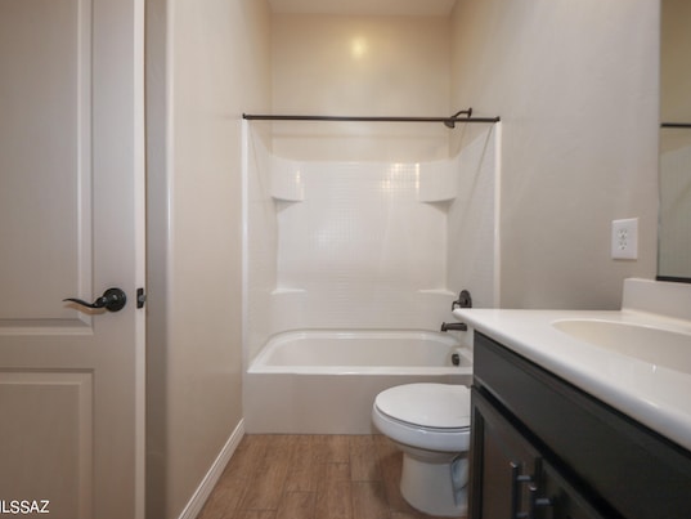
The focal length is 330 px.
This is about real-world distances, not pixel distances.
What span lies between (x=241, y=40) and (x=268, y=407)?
2075mm

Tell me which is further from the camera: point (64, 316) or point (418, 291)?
point (418, 291)

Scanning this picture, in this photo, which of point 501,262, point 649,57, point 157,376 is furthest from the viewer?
point 501,262

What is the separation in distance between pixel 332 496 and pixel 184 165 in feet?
4.75

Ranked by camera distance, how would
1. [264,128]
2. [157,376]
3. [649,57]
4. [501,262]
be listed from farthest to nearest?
1. [264,128]
2. [501,262]
3. [157,376]
4. [649,57]

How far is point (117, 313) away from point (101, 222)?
27 cm

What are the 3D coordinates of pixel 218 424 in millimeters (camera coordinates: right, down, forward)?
(-582, 752, 1524)

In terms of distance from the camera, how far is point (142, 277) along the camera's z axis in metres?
1.02

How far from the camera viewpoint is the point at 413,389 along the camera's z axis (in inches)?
59.4

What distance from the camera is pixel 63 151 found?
0.96m

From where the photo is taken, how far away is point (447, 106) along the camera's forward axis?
264 centimetres

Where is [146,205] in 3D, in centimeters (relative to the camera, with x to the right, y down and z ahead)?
(-66, -18, 109)

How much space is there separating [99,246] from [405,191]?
2135 mm

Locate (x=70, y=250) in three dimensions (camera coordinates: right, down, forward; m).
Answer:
(-0.80, -0.03, 0.97)

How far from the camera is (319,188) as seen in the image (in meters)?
2.64

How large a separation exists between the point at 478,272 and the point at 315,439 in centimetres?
133

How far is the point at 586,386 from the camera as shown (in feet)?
1.49

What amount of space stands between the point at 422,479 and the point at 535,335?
0.99 metres

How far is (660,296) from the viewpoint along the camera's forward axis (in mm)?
838

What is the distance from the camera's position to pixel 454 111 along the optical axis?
251cm

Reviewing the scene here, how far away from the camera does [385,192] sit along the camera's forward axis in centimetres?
266

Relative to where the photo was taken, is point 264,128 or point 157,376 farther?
point 264,128

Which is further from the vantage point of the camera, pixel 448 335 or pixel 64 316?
pixel 448 335
